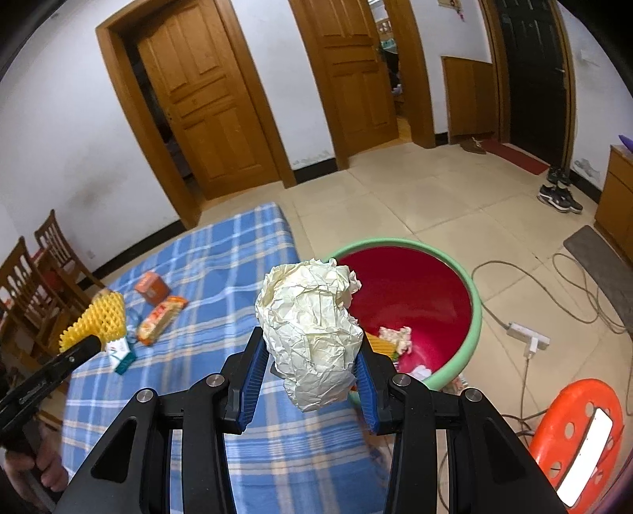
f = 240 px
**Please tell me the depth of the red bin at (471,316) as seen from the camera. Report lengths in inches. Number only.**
8.9

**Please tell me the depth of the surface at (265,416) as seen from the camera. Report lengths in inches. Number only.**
8.1

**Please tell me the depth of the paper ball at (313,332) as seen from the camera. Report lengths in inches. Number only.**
3.6

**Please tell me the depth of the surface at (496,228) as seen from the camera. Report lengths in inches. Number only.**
39.1

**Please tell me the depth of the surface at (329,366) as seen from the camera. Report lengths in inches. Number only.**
3.5

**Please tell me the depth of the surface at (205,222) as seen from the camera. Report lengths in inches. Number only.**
72.8

